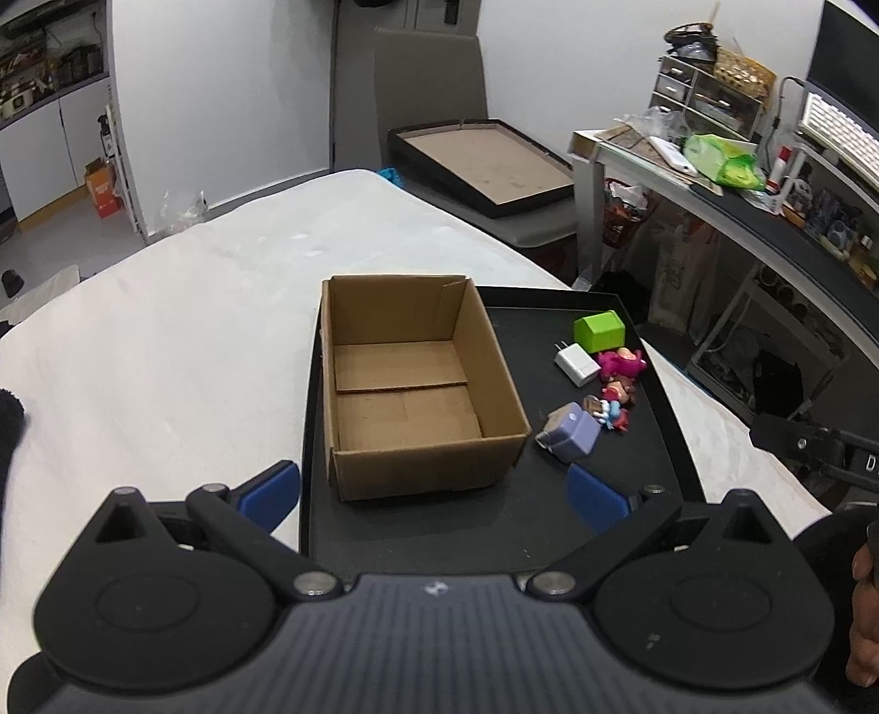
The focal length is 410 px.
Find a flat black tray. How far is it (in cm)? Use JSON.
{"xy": [483, 165], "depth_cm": 87.1}
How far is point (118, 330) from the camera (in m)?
0.452
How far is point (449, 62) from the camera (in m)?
0.861
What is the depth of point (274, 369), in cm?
44.1
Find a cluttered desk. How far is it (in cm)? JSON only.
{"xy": [741, 181], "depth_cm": 44.0}
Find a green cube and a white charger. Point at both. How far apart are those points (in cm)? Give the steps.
Green cube: pixel (600, 332), depth ≈ 46.9 cm
White charger: pixel (575, 363), depth ≈ 46.4 cm
Gap in the image plane ≈ 5.3 cm
Depth gap = 46.9 - 46.4 = 0.5 cm
Straight-line distance = √(gap in the image plane² + depth gap²) = √(5.3² + 0.5²) = 5.3 cm
